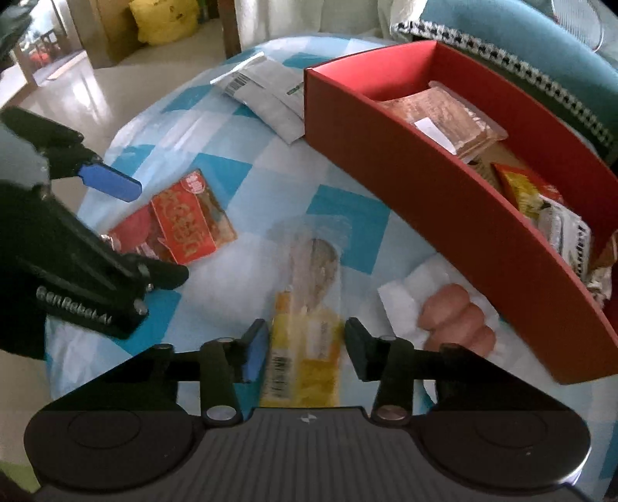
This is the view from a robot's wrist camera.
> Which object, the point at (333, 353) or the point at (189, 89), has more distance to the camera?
the point at (189, 89)
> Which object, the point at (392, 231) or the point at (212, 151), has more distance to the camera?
the point at (212, 151)
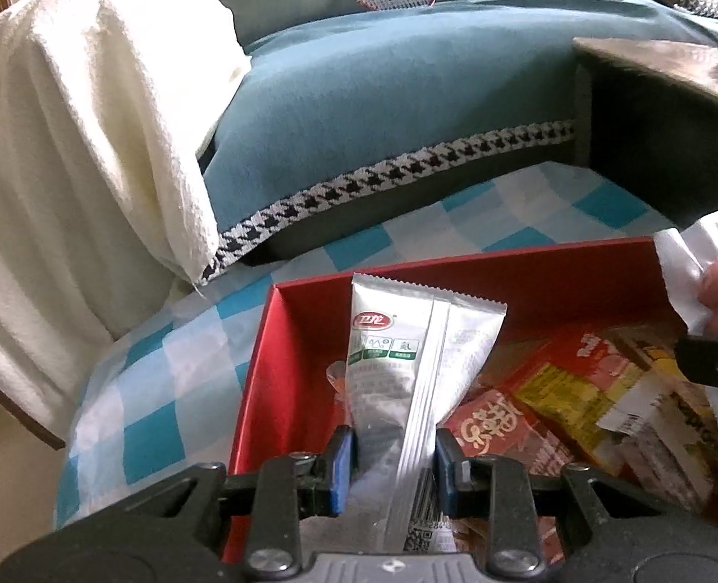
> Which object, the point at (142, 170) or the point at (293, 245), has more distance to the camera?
the point at (293, 245)
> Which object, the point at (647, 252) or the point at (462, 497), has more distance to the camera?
the point at (647, 252)
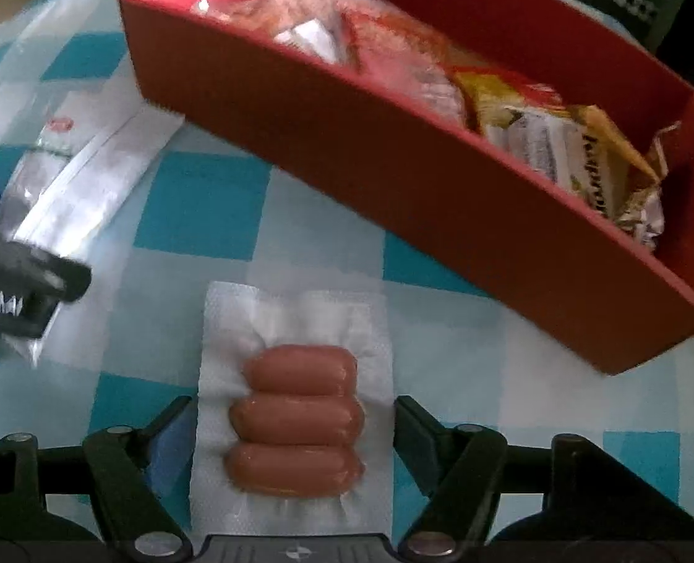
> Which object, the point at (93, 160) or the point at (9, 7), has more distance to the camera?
the point at (9, 7)
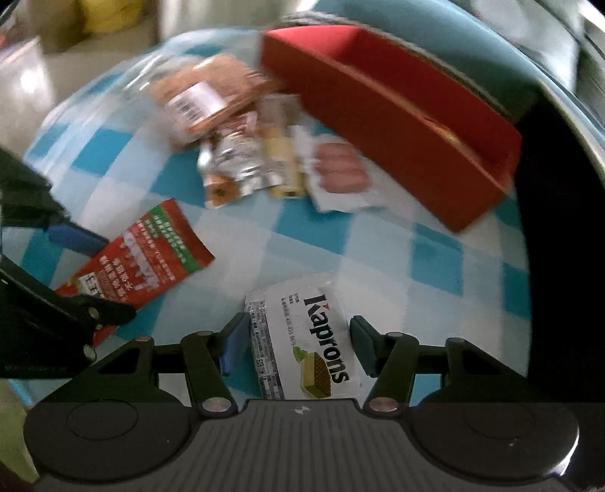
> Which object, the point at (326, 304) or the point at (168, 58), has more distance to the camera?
the point at (168, 58)
